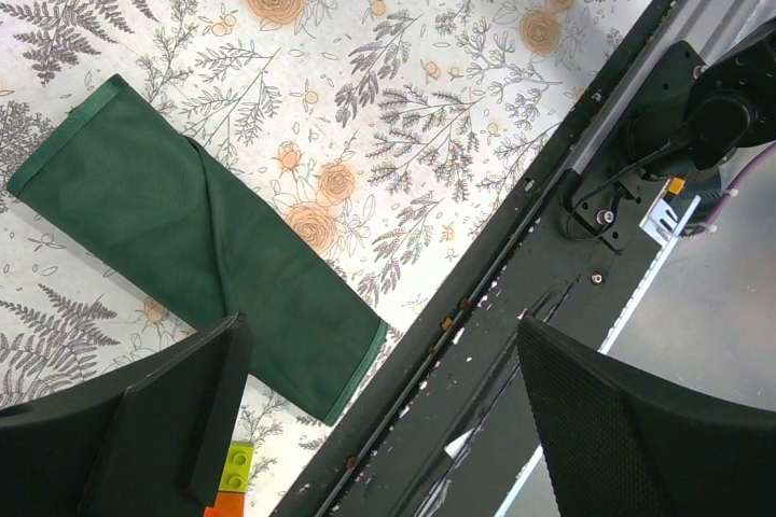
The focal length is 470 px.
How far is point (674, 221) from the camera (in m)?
0.433
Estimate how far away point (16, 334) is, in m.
0.292
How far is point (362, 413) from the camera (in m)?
0.358
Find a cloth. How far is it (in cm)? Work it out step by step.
Pixel: (121, 180)
Edge pixels: (56, 128), (370, 363)
Span in pixels = √((370 - 56)² + (363 - 128)²) = 392 px
Actual span ≈ 23.8 cm
Distance from the camera = focal length × actual span / span in pixels = 470 × 23.8 / 392 = 28.5 cm
